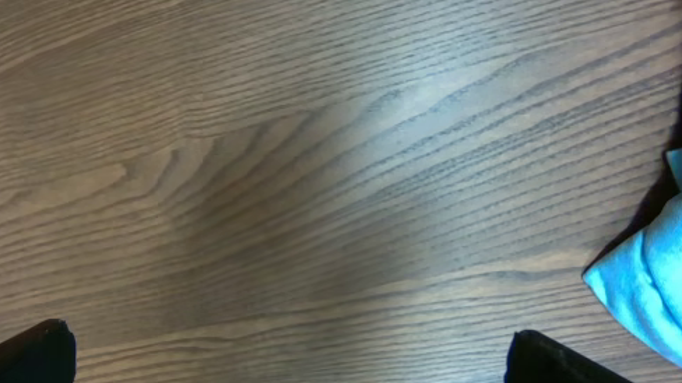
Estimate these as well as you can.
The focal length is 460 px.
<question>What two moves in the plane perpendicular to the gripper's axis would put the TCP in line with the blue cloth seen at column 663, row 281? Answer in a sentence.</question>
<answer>To center the blue cloth seen at column 663, row 281 on the tool axis, the gripper moves 8.3 inches right and 3.5 inches down.</answer>
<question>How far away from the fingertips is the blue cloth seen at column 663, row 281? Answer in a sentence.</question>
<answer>The separation between the fingertips and the blue cloth measures 10.4 inches.</answer>
